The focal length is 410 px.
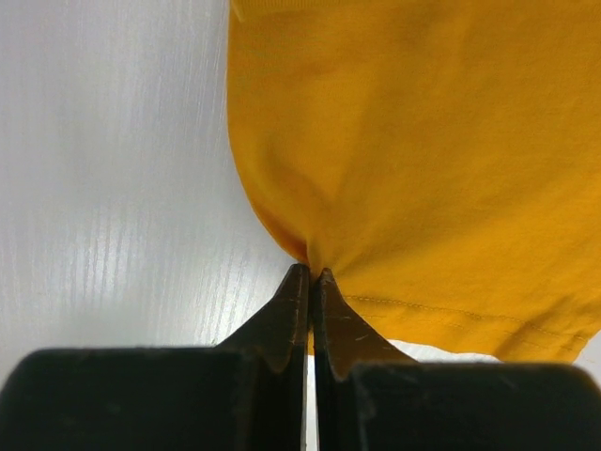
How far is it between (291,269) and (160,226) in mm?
48

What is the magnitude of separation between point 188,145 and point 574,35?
11.4cm

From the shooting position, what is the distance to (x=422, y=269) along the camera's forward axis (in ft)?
0.489

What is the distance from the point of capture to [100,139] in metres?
0.125

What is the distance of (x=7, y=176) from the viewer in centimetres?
13.2

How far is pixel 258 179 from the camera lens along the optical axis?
0.423ft

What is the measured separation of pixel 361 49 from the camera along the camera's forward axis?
10.9 centimetres

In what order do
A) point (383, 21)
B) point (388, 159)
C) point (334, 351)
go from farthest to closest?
point (388, 159) > point (383, 21) > point (334, 351)

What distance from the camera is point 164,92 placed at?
117 mm

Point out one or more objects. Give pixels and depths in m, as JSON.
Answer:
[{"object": "orange cloth", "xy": [469, 160], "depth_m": 0.127}]

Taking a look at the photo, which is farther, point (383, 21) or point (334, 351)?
point (383, 21)

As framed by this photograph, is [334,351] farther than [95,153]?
No

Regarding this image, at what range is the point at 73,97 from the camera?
0.118 m

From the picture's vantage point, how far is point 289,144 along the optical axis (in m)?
0.123

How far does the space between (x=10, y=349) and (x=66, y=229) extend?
77mm

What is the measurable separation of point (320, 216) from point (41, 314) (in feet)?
0.403

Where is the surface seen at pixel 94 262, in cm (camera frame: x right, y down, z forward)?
(-7.6, 1.4, 15.1)

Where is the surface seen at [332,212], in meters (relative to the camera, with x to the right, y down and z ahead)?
(0.011, -0.004, 0.137)
